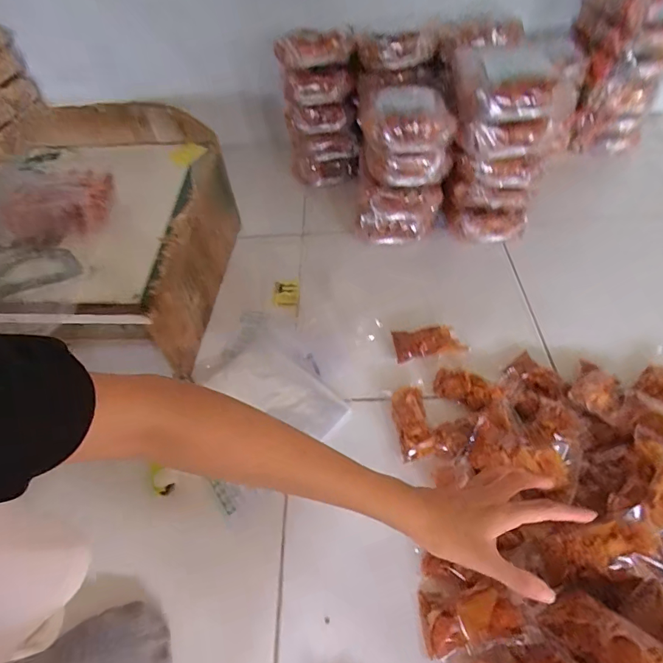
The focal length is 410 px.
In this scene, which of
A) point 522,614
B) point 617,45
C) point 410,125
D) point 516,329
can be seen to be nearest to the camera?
point 522,614

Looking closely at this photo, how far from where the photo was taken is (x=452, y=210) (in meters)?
0.771

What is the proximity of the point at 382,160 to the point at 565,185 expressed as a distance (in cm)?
59.8

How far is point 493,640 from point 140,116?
2.997 feet

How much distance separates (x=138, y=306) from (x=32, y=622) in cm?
33.9

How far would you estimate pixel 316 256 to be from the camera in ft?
2.691

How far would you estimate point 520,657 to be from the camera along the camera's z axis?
1.231 feet

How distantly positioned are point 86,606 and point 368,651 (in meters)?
0.314

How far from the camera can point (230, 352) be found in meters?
0.667

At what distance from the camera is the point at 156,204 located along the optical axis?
75.7cm

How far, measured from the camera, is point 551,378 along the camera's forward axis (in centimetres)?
58.0

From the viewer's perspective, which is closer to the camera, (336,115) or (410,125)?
(410,125)

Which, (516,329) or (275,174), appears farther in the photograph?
(275,174)

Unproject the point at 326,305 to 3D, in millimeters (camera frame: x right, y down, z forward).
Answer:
(-9, -47, 722)

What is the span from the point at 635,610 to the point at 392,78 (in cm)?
92.3

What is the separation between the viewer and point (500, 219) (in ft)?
2.547

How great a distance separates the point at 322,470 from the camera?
0.305m

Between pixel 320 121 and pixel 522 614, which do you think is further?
pixel 320 121

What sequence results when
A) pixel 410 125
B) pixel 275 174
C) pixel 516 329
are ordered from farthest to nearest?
pixel 275 174, pixel 516 329, pixel 410 125

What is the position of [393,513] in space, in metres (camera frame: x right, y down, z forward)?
(0.048, 0.139, 0.314)

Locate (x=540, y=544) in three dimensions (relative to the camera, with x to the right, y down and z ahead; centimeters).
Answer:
(22.3, 22.8, 43.8)

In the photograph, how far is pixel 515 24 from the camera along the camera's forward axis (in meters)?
0.776

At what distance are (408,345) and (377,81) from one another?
57.6 cm
